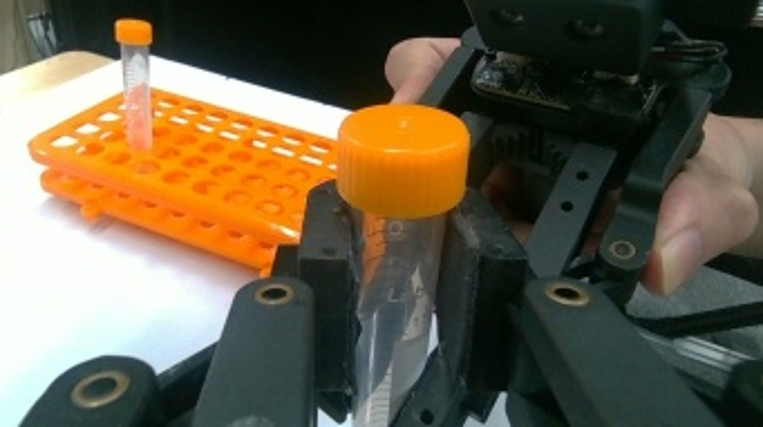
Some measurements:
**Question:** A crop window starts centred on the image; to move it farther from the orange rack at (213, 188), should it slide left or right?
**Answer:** Right.

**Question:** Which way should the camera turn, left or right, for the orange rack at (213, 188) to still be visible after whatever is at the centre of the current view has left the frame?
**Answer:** Left.

